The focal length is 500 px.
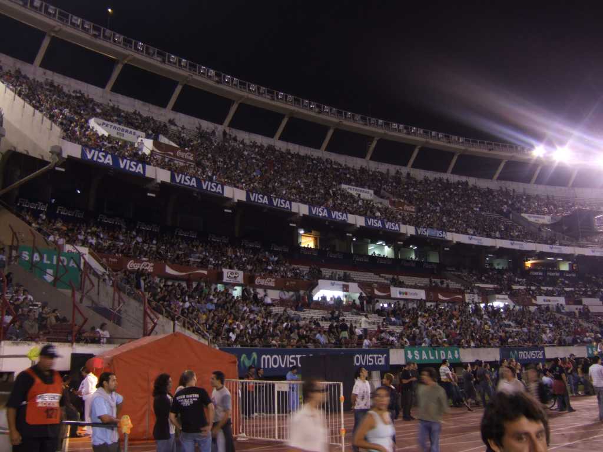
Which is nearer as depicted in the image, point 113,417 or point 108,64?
point 113,417

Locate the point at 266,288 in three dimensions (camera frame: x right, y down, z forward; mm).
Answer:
(-2097, 3754, 29891)

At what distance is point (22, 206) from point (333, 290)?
60.7 ft

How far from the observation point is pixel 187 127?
3759 centimetres

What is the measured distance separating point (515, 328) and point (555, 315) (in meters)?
7.54

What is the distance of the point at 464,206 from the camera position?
46750 millimetres

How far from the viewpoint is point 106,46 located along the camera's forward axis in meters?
31.8

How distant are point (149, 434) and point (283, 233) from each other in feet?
83.0

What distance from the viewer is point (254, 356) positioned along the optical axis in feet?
60.2

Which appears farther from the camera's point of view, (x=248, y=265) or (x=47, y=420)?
(x=248, y=265)

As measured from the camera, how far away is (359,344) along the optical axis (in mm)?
23797

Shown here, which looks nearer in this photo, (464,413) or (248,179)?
(464,413)

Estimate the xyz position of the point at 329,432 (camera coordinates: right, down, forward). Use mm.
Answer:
(638, 4705, 11383)

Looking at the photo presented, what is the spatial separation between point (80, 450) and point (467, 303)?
32.3 meters

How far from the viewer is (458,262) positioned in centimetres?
4581

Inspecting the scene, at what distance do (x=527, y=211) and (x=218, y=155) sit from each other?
33.4m

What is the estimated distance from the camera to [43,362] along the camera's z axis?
15.9ft

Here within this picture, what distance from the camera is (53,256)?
53.4ft

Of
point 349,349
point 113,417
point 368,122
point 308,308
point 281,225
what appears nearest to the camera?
point 113,417

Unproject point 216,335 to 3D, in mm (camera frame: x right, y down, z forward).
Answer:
(-3289, 4252, 19438)

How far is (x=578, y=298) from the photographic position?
140 feet

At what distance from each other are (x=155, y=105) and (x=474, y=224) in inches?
1127

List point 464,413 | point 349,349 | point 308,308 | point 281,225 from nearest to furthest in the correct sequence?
1. point 464,413
2. point 349,349
3. point 308,308
4. point 281,225
